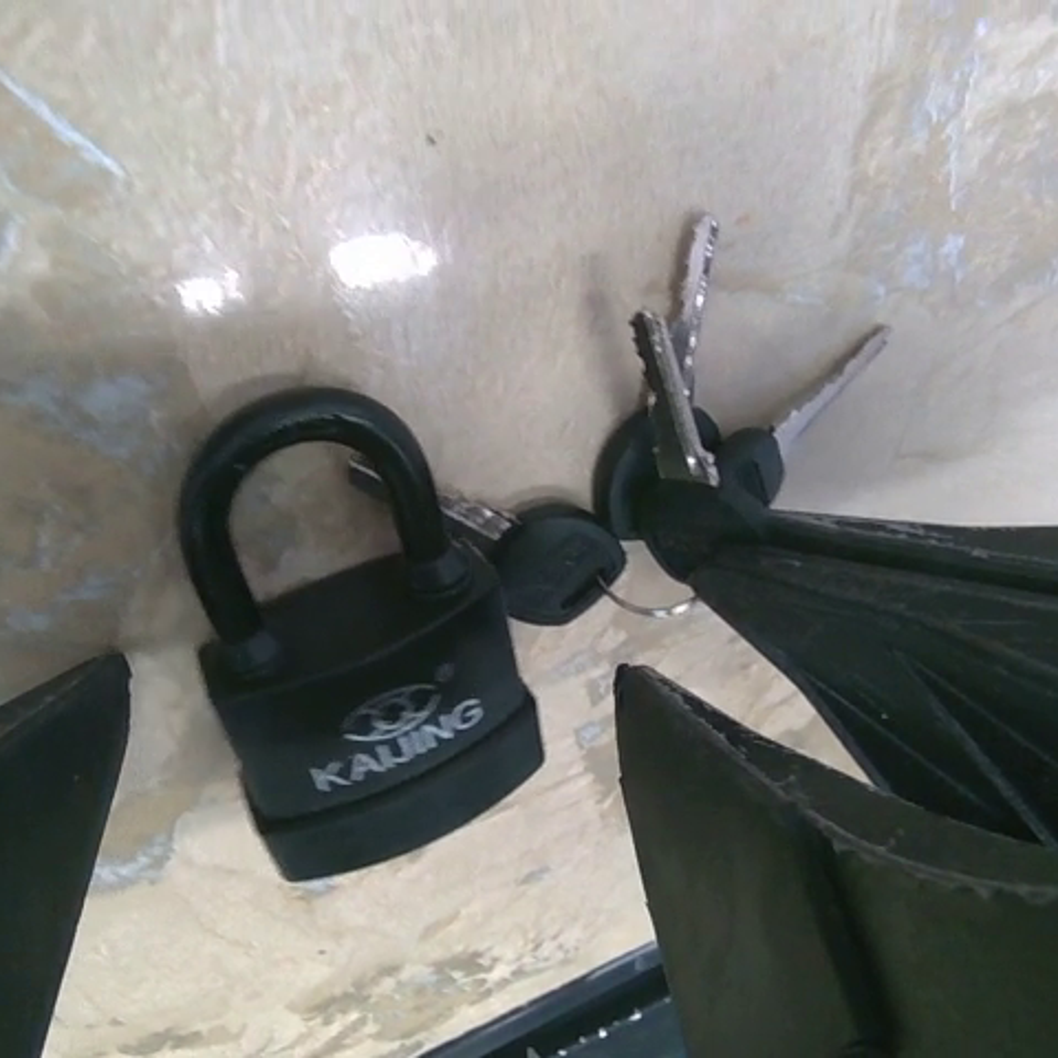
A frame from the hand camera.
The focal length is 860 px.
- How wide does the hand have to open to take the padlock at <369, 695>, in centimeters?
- ~5.2 centimeters
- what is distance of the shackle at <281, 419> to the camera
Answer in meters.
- ~0.126 meters
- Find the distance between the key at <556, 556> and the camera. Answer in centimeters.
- ~16.8 centimeters
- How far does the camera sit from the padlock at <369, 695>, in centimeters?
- ~14.1 centimeters
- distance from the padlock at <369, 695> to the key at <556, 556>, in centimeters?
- ~4.9 centimeters
